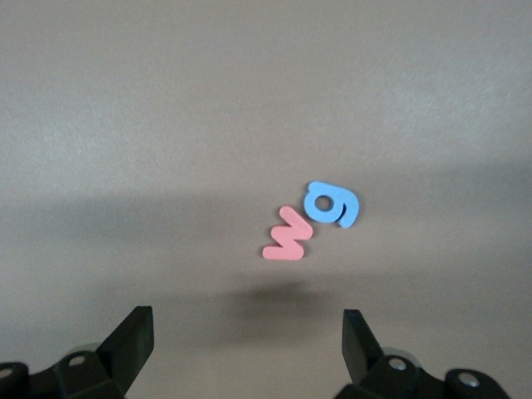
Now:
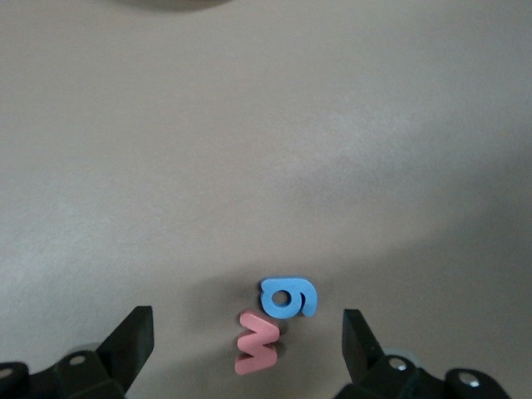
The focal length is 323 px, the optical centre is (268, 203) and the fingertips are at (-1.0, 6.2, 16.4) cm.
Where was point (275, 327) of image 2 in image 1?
[310, 227]
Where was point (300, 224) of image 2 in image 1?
[364, 138]
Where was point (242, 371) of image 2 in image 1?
[268, 257]
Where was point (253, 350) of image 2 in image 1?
[283, 241]
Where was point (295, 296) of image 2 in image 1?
[337, 205]
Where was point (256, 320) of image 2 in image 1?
[294, 216]
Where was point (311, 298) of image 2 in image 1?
[352, 211]
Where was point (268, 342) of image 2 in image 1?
[299, 238]
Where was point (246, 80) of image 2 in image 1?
out of view
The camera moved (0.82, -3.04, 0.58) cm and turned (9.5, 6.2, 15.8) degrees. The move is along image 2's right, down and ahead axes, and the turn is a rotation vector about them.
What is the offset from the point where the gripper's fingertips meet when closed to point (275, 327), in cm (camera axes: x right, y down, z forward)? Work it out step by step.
Match in image 1: (310, 227)
Lens distortion: small
Corrected for the turn = (310, 227) rotated by (-9.5, -6.2, -15.8) degrees = (288, 273)
Shift in y = 273 - 327 = -54 px
Pixels from centre = 273 - 203 = 70 px
Depth = (focal length * move down - pixels from centre * move ahead) / shift = (323 * (-3.04) - 70 * 0.58) / (-54) = (-981.92 - 40.6) / (-54) = -1022.52 / (-54) = 18.9 cm
Right of the camera = (x - centre x) * depth / focal length = (275 - 268) * 18.9 / 323 = 0.4 cm
Down from the camera = (y - centre y) * depth / focal length = (327 - 203) * 18.9 / 323 = 7.3 cm
From the fingertips = (right, down, depth) - fingertips = (0.4, 7.3, 18.9) - (-1.0, 6.2, 16.4) = (1.4, 1.1, 2.5) cm
Is that point where the fingertips would close? no
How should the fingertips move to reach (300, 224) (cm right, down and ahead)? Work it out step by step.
Match in image 1: (364, 138)
Lens distortion: small
Corrected for the turn = (364, 138) rotated by (-9.5, -6.2, -15.8) degrees = (313, 175)
Shift in y = 175 - 224 = -49 px
Pixels from centre = 175 - 203 = -28 px
Depth = (focal length * move down - pixels from centre * move ahead) / shift = (323 * (-3.04) - (-28) * 0.58) / (-49) = (-981.92 - (-16.24)) / (-49) = -965.68 / (-49) = 19.7 cm
Right of the camera = (x - centre x) * depth / focal length = (300 - 268) * 19.7 / 323 = 2.0 cm
Down from the camera = (y - centre y) * depth / focal length = (224 - 203) * 19.7 / 323 = 1.3 cm
From the fingertips = (right, down, depth) - fingertips = (2.0, 1.3, 19.7) - (-1.0, 6.2, 16.4) = (3.0, -4.9, 3.3) cm
Is that point where the fingertips would close? no
